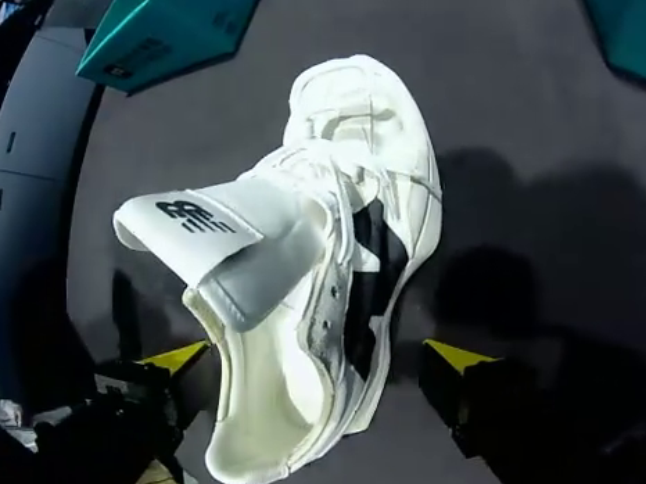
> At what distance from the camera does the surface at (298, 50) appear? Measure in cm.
About 26.1 cm.
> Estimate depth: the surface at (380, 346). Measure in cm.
17.4 cm, roughly.
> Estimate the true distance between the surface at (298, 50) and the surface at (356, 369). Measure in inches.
Around 11.6 in, point to point.
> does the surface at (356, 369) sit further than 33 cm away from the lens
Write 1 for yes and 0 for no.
0
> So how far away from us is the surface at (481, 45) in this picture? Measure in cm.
Close to 17.6 cm.
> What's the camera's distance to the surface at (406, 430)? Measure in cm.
19.0 cm.
